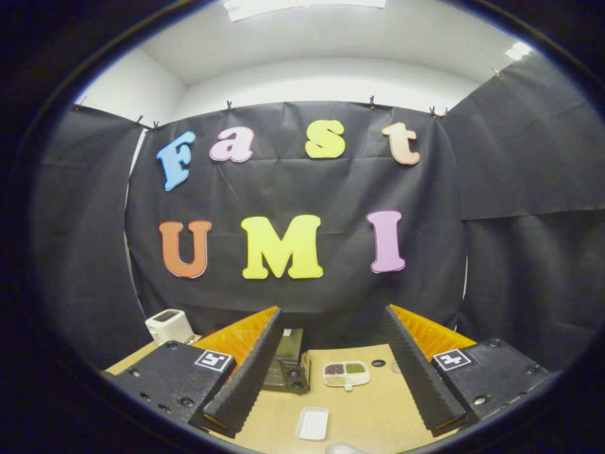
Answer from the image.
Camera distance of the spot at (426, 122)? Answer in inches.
About 34.3in.
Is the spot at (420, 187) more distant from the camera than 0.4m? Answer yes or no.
Yes.
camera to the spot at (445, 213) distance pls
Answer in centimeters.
About 82.1cm.
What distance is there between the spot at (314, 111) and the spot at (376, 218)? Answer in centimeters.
About 76.6cm.
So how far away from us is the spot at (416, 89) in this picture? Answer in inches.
About 35.2in.
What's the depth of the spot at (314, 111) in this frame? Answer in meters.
About 0.971m.
